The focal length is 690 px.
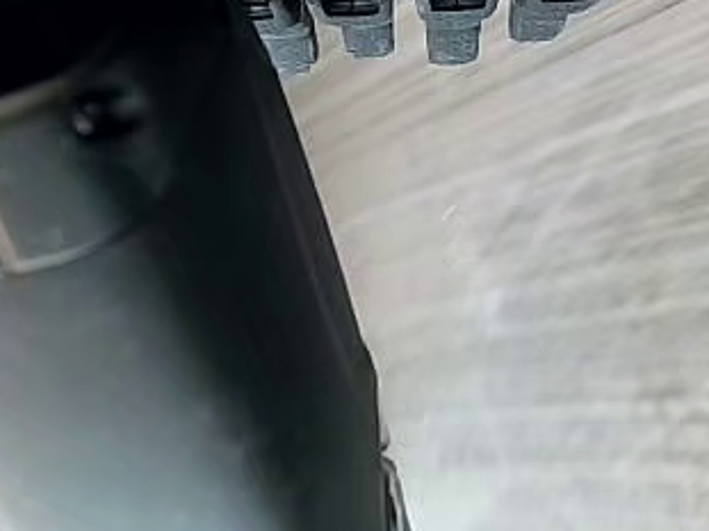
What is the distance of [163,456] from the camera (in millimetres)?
64

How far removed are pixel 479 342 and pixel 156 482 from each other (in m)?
0.845

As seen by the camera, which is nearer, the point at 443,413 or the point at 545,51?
the point at 545,51

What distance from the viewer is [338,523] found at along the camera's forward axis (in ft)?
0.247

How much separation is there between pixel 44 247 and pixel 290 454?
0.029 meters

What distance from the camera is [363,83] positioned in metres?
0.858

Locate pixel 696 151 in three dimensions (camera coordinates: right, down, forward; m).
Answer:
(0.316, -0.104, 0.615)

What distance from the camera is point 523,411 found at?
87.9 cm

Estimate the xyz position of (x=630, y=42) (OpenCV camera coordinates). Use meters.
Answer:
(0.259, -0.209, 0.617)

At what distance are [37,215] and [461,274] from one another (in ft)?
2.720

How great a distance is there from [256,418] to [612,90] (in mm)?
663

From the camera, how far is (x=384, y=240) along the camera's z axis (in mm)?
937

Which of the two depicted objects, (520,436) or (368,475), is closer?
(368,475)

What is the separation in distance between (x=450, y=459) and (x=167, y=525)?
3.225ft

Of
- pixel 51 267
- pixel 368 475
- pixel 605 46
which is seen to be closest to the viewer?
pixel 51 267

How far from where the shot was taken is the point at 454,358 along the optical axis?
0.927m

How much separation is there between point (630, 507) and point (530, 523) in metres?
0.162

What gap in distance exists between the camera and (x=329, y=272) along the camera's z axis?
74 millimetres

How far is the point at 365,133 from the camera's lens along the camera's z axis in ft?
2.909

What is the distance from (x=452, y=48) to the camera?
0.132 meters

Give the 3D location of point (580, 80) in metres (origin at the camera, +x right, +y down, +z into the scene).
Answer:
(0.225, -0.184, 0.665)

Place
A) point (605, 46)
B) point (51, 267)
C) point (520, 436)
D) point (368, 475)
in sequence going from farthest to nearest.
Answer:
point (520, 436) > point (605, 46) > point (368, 475) > point (51, 267)

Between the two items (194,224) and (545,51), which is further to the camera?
(545,51)
